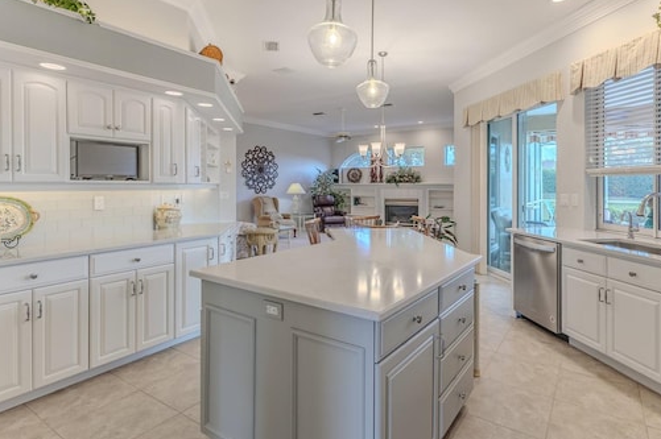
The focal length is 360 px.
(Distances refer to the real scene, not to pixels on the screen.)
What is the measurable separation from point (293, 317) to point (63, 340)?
196cm

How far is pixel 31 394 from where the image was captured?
8.29 ft

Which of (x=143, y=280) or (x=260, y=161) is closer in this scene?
(x=143, y=280)

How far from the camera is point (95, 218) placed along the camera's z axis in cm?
324

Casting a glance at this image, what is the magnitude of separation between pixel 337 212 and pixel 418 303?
29.2ft

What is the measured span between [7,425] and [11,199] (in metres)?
1.41

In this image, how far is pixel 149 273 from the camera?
9.86 ft

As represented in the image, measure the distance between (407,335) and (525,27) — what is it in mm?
3714

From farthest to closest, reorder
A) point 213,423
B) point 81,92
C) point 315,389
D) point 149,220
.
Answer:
1. point 149,220
2. point 81,92
3. point 213,423
4. point 315,389

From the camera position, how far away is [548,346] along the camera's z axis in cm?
301

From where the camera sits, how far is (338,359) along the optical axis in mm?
1384

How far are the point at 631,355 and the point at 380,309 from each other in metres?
2.24

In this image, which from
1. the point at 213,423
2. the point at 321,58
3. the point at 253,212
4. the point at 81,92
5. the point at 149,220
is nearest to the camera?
the point at 213,423

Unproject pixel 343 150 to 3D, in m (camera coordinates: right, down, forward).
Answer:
(0.47, -2.19, 11.22)

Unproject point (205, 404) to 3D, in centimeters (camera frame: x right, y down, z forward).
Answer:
(-60, 90, 188)

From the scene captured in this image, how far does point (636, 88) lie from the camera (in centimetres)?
281

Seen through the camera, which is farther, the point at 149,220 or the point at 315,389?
the point at 149,220

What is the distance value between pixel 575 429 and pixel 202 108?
3964 mm

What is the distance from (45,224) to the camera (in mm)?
2934

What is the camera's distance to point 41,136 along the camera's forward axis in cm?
264

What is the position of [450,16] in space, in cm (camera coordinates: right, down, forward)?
(121, -204, 338)

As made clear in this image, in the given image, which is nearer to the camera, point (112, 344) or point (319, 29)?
point (319, 29)

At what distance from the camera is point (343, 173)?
11150mm
